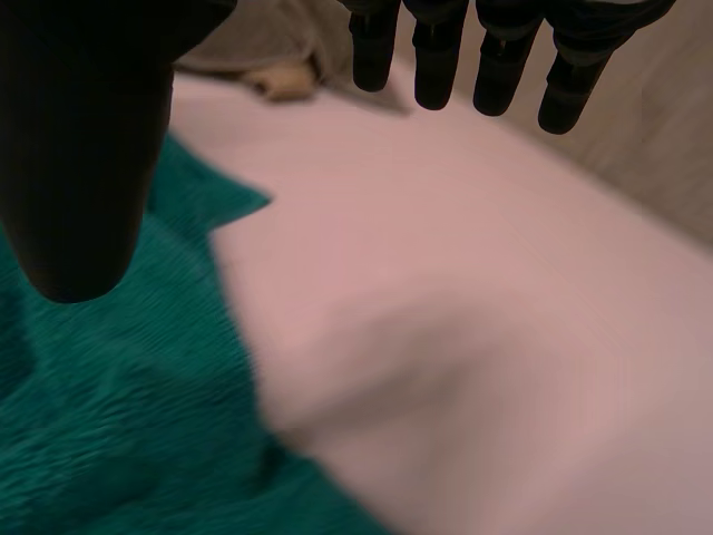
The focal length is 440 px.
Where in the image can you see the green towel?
[101,380]

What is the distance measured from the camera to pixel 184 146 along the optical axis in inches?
15.00
